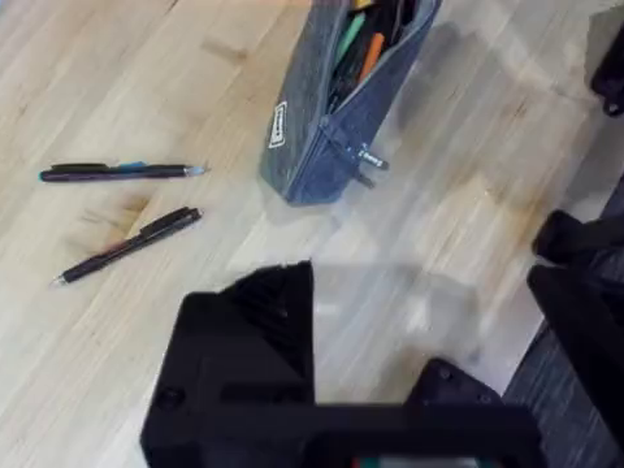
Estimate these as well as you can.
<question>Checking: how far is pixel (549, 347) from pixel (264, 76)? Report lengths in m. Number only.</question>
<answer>1.15</answer>
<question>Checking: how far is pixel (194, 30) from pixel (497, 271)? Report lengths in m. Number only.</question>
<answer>0.36</answer>
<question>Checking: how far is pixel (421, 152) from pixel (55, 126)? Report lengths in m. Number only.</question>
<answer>0.34</answer>
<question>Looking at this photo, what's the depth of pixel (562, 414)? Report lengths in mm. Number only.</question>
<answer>1238</answer>
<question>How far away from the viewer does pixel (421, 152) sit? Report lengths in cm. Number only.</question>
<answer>44</answer>
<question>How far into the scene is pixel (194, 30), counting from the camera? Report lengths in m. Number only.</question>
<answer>0.45</answer>
